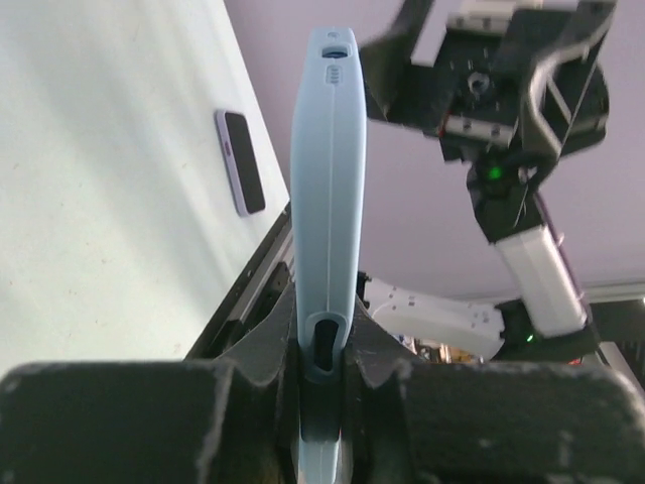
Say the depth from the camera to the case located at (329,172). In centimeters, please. 6.9 centimeters
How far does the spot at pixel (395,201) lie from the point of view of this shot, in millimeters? 801 millimeters
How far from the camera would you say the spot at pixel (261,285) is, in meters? 0.577 meters
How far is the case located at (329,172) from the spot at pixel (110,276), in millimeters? 321 millimeters
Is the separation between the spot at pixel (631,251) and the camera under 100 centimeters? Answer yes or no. yes
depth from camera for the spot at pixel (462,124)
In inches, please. 11.3 inches
